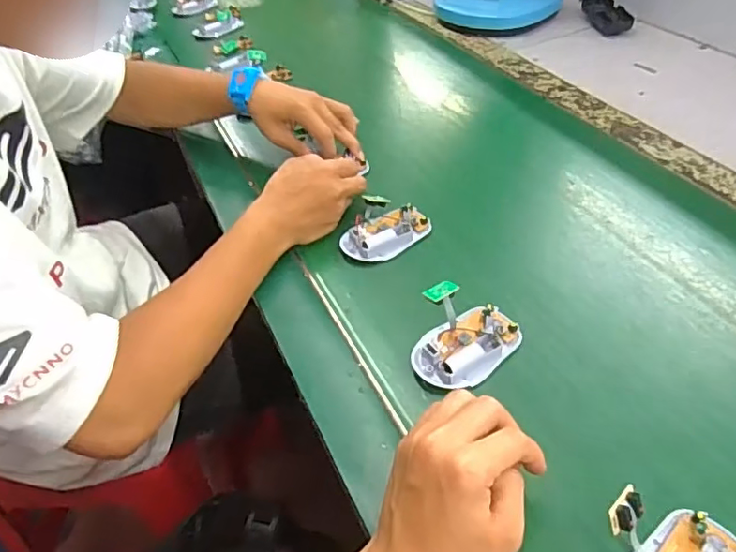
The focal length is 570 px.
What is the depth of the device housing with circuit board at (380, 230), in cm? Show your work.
Edge pixels: (339, 245), (431, 224)
Physical size ~ 9.9 cm
Size in the image = sqrt((431 - 339)**2 + (245 - 224)**2) = 94 px
Depth = focal length * physical size / size in the image = 570 * 9.9 / 94 = 60.0 cm
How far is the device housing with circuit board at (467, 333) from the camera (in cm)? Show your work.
Edge pixels: (414, 344), (521, 343)
Physical size ~ 8.7 cm
Size in the image = sqrt((521 - 414)**2 + (344 - 343)**2) = 107 px
Depth = focal length * physical size / size in the image = 570 * 8.7 / 107 = 46.3 cm
